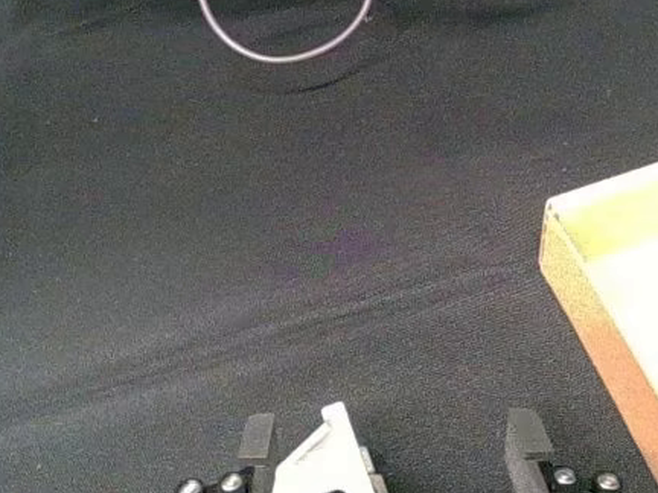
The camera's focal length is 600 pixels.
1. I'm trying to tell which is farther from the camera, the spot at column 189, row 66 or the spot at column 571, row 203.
spot at column 189, row 66
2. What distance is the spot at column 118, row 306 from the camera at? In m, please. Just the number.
0.263
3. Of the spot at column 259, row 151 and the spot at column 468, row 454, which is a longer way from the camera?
spot at column 259, row 151
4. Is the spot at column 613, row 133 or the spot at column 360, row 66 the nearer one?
spot at column 613, row 133
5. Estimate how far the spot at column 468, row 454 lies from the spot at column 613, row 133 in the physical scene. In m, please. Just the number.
0.158
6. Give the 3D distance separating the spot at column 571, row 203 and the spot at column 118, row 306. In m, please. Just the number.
0.189
